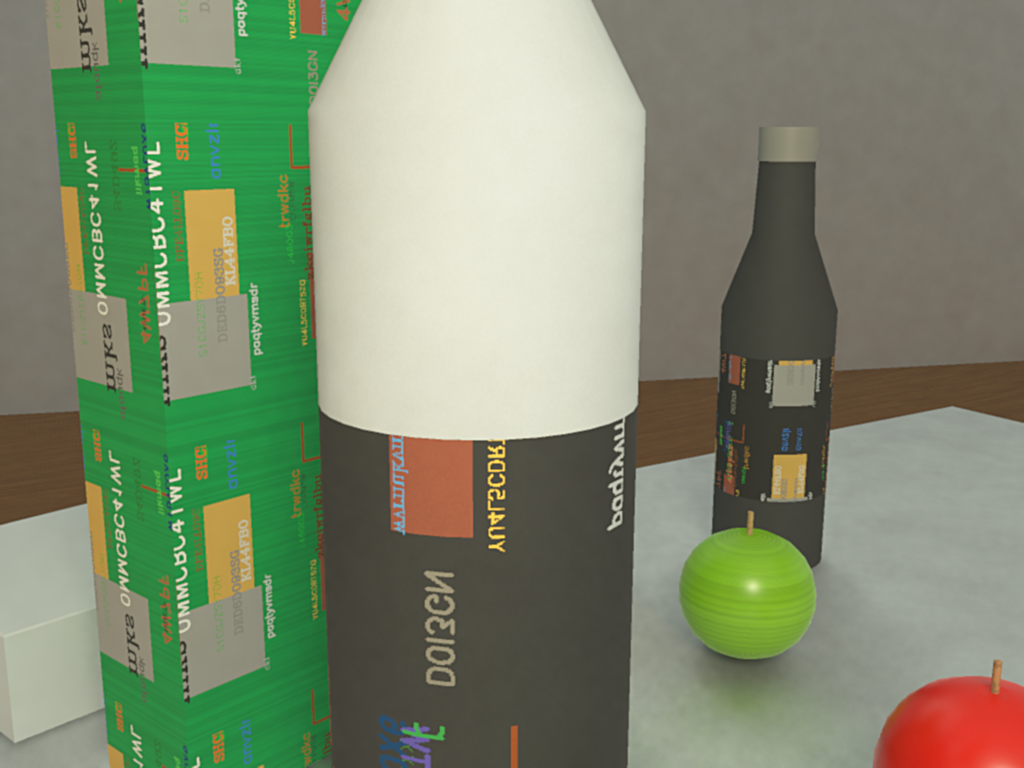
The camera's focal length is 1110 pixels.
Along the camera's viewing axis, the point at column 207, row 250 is 34.4 centimeters out.
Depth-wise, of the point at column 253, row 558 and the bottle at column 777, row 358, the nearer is the point at column 253, row 558.
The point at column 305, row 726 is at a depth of 40.4 centimeters.
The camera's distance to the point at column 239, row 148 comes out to 34.7 centimeters.
